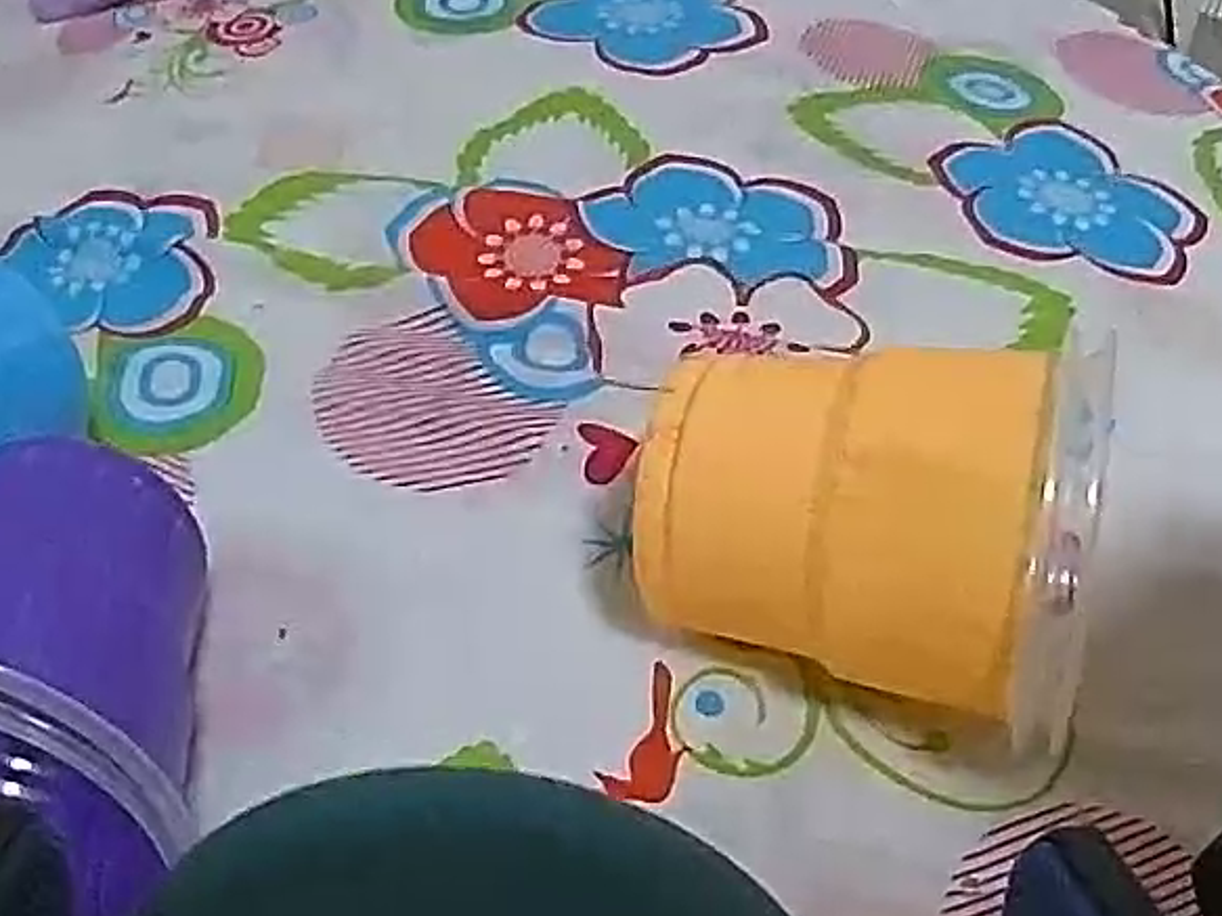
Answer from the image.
Along the image's vertical axis, the orange cup @ [864, 529] is displaced from the purple cup @ [15, 686] in this direction: up.
The purple cup @ [15, 686] sits, compared with the orange cup @ [864, 529], to the left in the photo.
